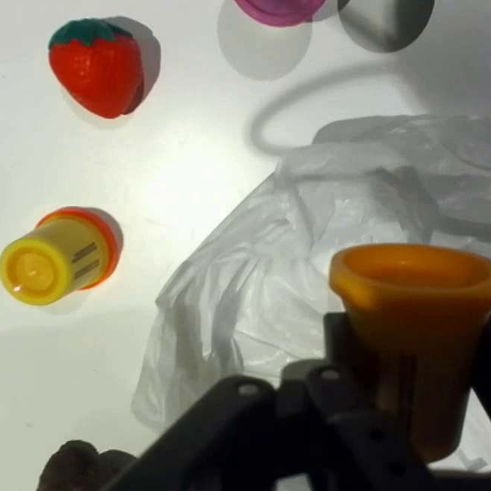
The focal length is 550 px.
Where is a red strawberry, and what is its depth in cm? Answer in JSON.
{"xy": [94, 49], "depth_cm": 27.0}
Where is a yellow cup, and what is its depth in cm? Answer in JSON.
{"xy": [61, 257], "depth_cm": 28.7}
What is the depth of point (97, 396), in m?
0.373
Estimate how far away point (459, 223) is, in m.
0.303
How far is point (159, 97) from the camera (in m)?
0.315
